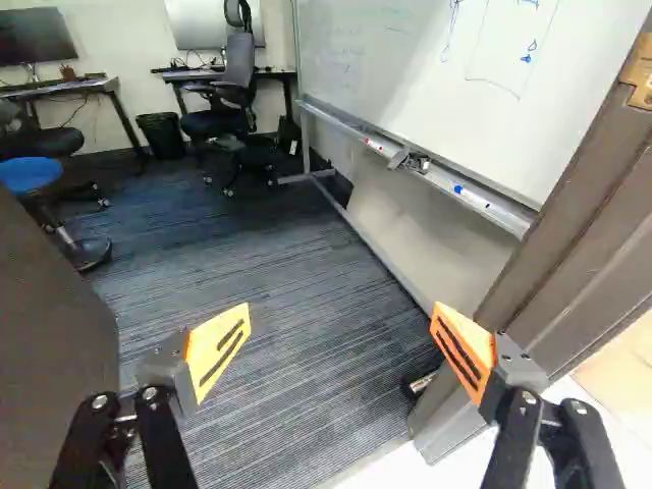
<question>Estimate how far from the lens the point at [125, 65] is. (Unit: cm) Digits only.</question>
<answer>219.9</answer>
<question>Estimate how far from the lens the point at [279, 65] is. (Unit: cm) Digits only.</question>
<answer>276.3</answer>
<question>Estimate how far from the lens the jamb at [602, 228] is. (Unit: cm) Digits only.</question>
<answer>24.2</answer>
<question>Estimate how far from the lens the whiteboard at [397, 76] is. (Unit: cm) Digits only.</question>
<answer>85.4</answer>
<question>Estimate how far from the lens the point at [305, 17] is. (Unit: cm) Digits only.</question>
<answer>137.4</answer>
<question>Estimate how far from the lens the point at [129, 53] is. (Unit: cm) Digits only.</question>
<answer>215.5</answer>
